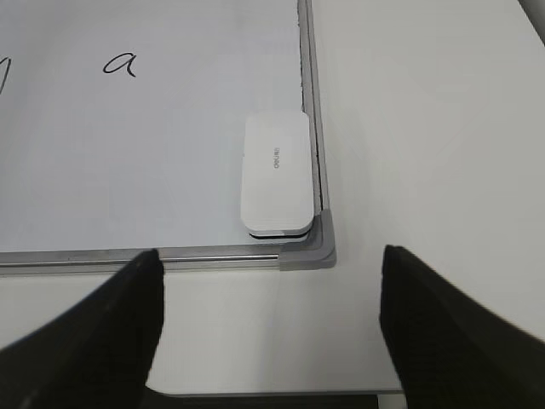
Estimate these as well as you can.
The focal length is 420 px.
Of the surface at column 158, row 382 and the surface at column 372, row 104, is the latter farther from the camera? Write 1 for yes and 0 for no.
Answer:
1
Can you tell how far the surface at column 448, row 244 is from the camera?
Answer:
13.8 inches.
what is distance of the surface at column 117, row 261 to the camera
Answer:
14.0 inches.
In the actual world, the surface at column 448, row 244 is how far from the surface at column 421, row 12?
Answer:
12.3 inches.
Is the surface at column 219, row 95 in excess of 14 inches from the lens? Write 1 for yes and 0 for no.
Answer:
1
depth of the surface at column 215, row 297
Answer:
13.4 inches.
does the camera sit more than 11 inches from the surface at column 421, row 12
Write 1 for yes and 0 for no.
Answer:
1
